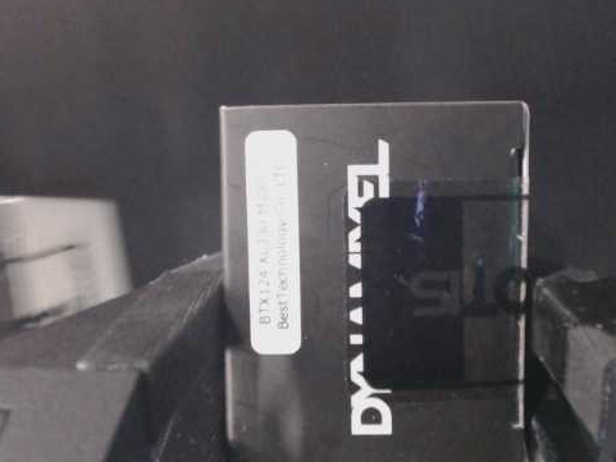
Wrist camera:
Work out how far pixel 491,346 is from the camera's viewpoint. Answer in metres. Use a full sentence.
Pixel 491,346 lies at roughly 0.129 metres from the camera.
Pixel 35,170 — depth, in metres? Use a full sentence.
The camera sees pixel 35,170 at a depth of 0.235 metres.
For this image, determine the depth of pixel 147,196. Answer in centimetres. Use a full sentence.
Along the camera's viewing axis, pixel 147,196 is 23.1 centimetres out.
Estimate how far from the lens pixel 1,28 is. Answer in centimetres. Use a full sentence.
In camera coordinates, pixel 1,28 has a depth of 23.7 centimetres.
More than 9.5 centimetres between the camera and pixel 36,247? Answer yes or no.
Yes.
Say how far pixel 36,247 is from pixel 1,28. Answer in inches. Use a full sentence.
Between pixel 36,247 and pixel 1,28, the distance is 3.3 inches.
